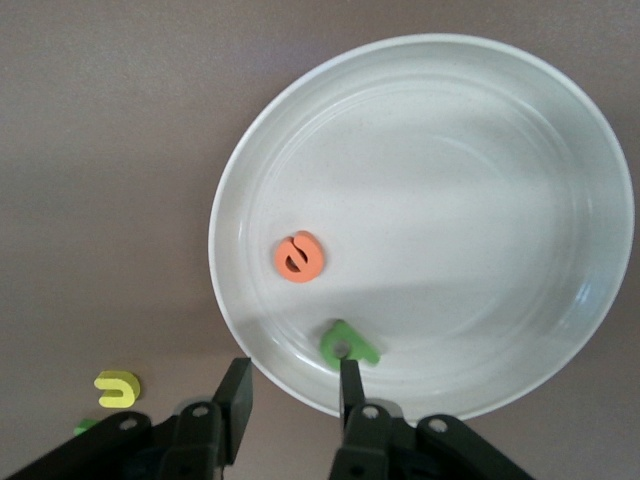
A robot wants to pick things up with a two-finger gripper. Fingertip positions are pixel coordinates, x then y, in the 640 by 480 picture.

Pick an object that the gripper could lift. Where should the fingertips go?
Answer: [[87, 385], [156, 386]]

